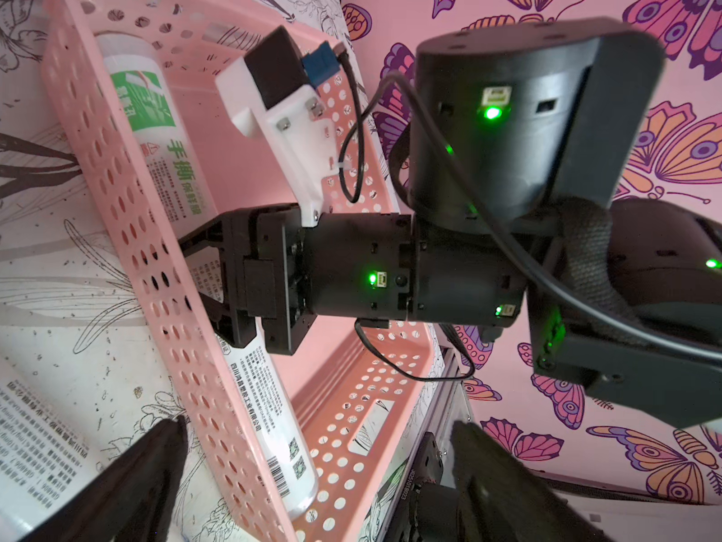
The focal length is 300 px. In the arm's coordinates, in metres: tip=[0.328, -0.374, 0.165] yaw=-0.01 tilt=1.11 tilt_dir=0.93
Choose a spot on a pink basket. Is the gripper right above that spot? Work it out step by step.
Pink basket: pixel (127, 224)
Where the gripper would land: (133, 410)
Offset right in the picture: about -0.035 m
Offset up in the picture: about 0.092 m
Picture right, in the arm's axes = (cos(yaw), sin(yaw)) = (cos(-0.01), sin(-0.01)) = (1.000, -0.010)
Picture up, in the arm's axes = (-sin(yaw), cos(yaw)) = (0.010, 1.000)
Move = offset right * picture right + offset up * picture up = -0.035 * (1.000, -0.010) + 0.092 * (0.010, 1.000) = (-0.034, 0.092) m
New position = tip + move = (0.328, -0.374) + (-0.034, 0.092) = (0.294, -0.282) m
Length of the move = sqrt((-0.034)^2 + 0.092^2) = 0.098 m
Lined up (within 0.02 m)? 0.098 >= 0.02, so no
